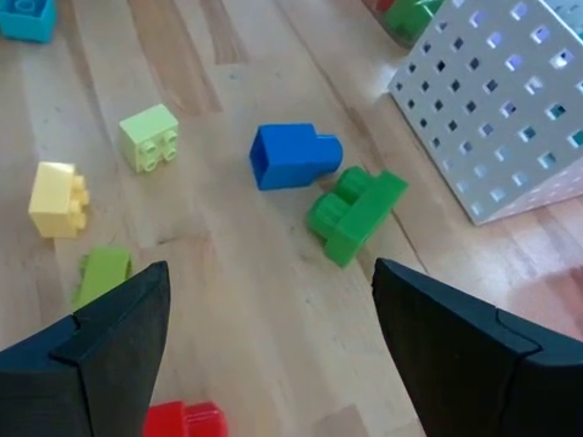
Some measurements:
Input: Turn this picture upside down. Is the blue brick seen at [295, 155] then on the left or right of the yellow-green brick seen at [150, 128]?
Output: left
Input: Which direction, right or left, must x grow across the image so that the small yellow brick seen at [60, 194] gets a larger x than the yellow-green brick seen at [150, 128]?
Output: left
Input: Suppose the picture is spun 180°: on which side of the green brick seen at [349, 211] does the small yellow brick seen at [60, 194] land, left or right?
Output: right
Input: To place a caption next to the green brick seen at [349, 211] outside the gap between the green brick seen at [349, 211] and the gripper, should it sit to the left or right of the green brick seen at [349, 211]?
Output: right
